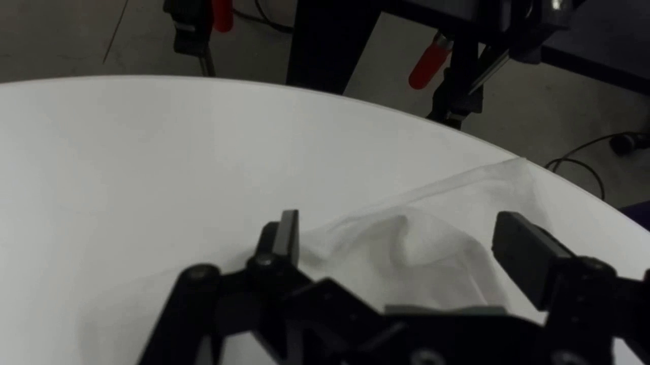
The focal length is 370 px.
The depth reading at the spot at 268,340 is 112 mm.
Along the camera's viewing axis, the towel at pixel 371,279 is 188 mm out.
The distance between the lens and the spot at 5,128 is 182 mm.
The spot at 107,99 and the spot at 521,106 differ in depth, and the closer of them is the spot at 107,99.
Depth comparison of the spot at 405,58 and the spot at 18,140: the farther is the spot at 405,58.
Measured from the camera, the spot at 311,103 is 210 mm away.
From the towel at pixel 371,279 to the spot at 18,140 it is 187 mm.
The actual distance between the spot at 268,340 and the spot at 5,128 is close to 173 mm.
